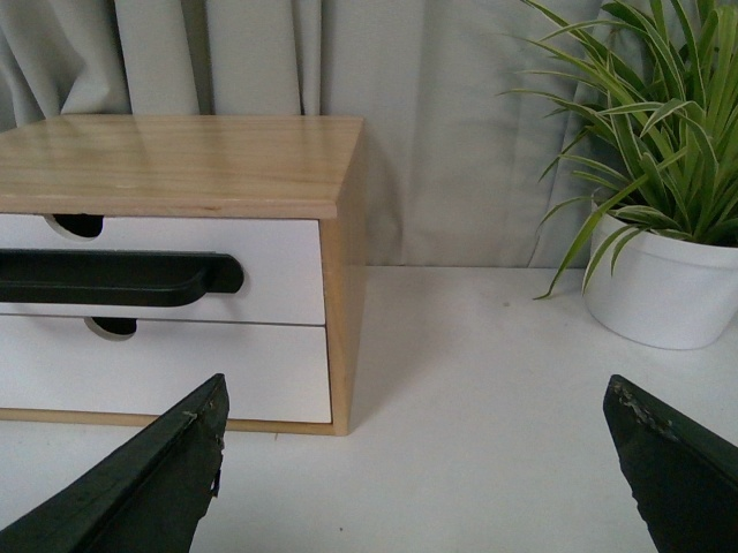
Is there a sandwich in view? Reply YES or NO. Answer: NO.
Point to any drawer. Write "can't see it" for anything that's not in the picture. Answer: (278, 259)
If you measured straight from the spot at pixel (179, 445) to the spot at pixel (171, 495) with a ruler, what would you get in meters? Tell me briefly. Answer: Around 0.008 m, point to point.
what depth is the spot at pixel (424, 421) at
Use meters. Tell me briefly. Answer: Around 0.402 m.
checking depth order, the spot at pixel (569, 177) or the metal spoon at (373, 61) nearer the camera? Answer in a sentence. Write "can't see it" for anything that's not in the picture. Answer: can't see it
